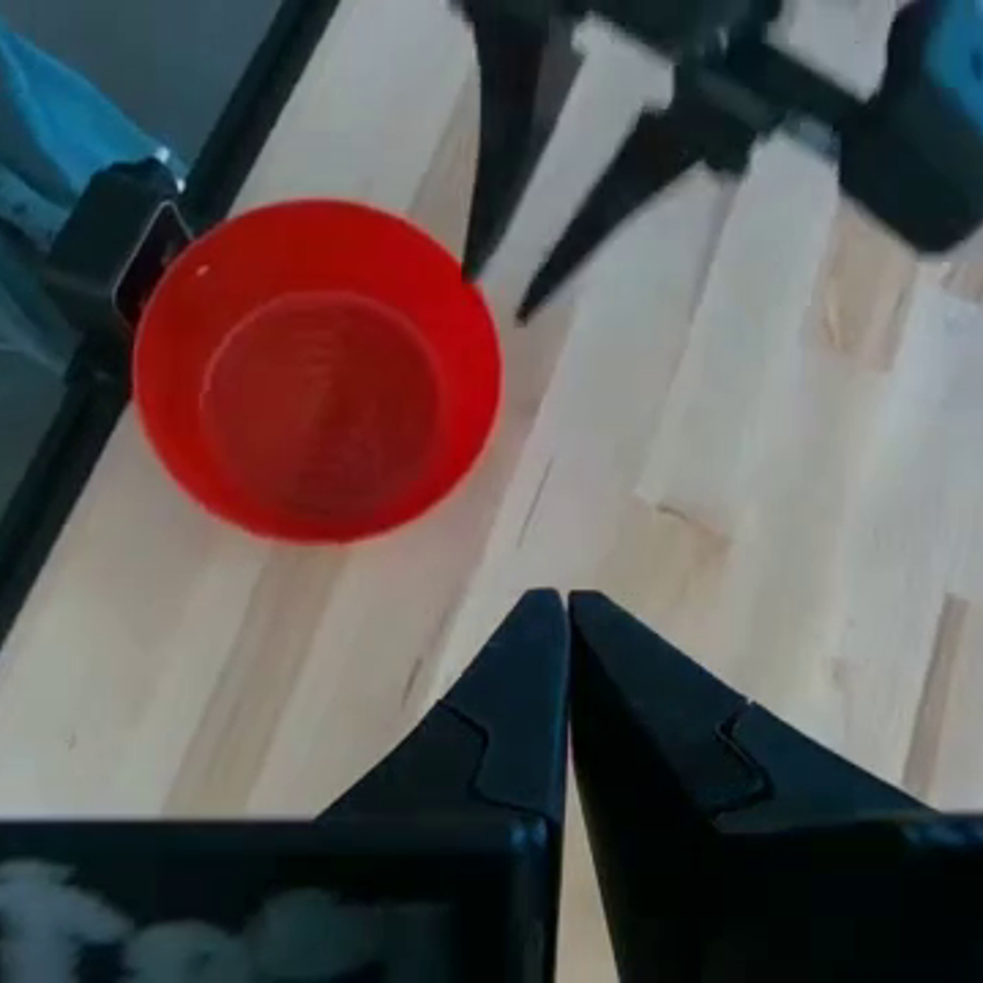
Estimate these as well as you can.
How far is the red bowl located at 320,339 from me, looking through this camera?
It's about 33.6 centimeters away.
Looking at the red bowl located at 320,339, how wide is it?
Just about 11.7 centimeters.
